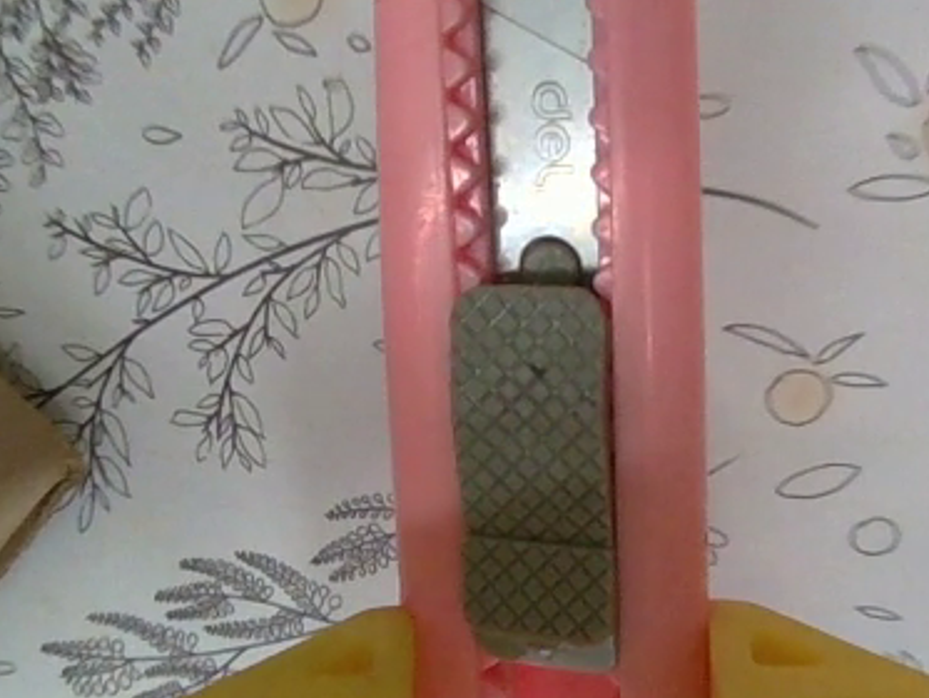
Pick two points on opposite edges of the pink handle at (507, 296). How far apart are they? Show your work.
Actual span: about 2.6 cm
Endpoints: (388, 300), (699, 292)
Apparent span = sqrt((699 - 388)^2 + (300 - 292)^2) = 311 px
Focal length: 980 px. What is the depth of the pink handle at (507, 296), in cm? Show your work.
Depth = focal length * actual span / apparent span = 980 * 2.6 / 311 = 8.2 cm
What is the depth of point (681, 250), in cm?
7.6
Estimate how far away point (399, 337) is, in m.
0.083
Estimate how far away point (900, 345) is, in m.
0.132
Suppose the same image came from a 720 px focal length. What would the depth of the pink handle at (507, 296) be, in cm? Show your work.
Depth = focal length * actual span / apparent span = 720 * 2.6 / 311 = 6.0 cm
